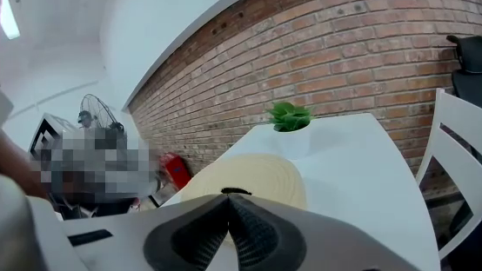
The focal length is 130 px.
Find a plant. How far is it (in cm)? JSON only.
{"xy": [291, 117], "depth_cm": 32.1}
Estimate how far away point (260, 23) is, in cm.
53.9
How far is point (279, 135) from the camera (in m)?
0.355
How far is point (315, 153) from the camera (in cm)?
35.4
